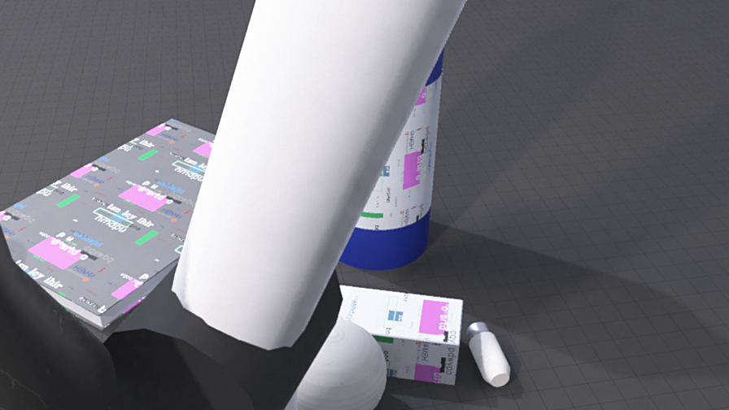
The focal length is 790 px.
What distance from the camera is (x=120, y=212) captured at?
65.4 cm

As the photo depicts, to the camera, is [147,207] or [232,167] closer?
[232,167]

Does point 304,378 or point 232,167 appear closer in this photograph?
point 232,167

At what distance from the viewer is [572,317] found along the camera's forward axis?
58.1 centimetres

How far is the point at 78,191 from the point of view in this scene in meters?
0.678

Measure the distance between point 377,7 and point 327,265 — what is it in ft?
0.370

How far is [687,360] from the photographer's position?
547 mm

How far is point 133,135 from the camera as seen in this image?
79.0cm

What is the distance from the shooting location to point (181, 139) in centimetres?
75.6

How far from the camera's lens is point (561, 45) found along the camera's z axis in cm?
100.2

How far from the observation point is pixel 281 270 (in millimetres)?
281

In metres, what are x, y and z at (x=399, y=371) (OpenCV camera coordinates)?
(0.023, 0.111, 0.524)

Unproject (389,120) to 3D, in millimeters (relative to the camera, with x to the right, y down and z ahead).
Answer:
(8, -26, 245)

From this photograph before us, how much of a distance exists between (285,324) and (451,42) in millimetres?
754

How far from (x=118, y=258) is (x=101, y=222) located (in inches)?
2.09

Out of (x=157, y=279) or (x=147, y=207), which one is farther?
(x=147, y=207)

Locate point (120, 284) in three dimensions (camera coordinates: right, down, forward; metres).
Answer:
(-0.180, 0.058, 0.579)

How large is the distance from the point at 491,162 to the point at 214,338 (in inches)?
19.81

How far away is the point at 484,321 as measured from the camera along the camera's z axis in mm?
576

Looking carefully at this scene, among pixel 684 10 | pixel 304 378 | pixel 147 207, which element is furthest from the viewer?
pixel 684 10

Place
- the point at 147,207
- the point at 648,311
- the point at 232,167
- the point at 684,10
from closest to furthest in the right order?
1. the point at 232,167
2. the point at 648,311
3. the point at 147,207
4. the point at 684,10

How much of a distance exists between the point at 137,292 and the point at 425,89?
0.845 ft

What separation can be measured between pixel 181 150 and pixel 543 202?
0.338 meters
